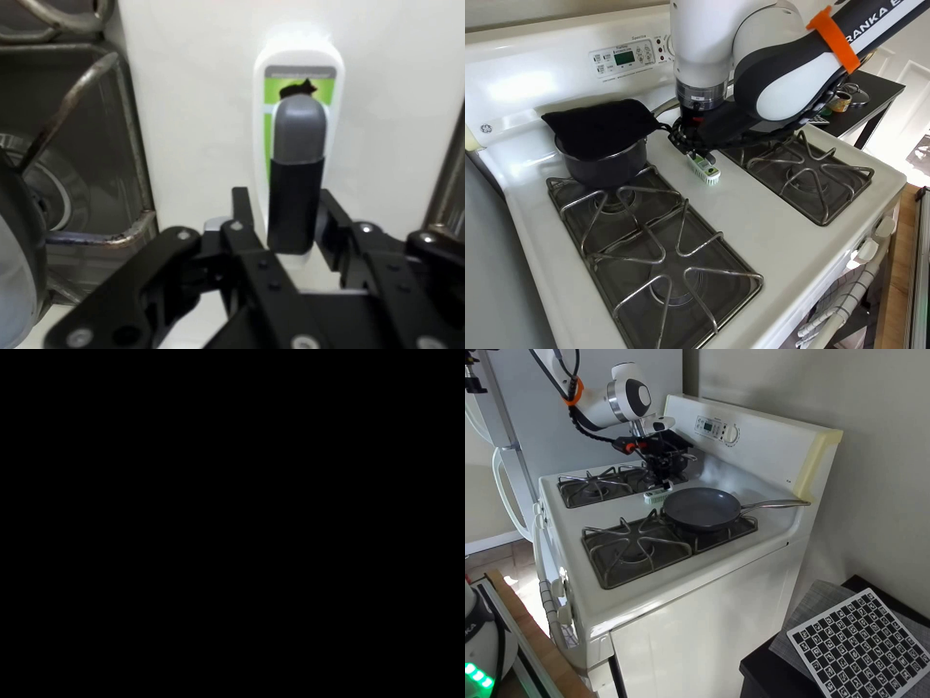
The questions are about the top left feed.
the brush near x=298, y=140 range from camera: 13 cm.
pixel x=185, y=327 depth value: 31 cm.
far object pixel x=81, y=129 vs pixel x=61, y=320: Pixel x=81, y=129.
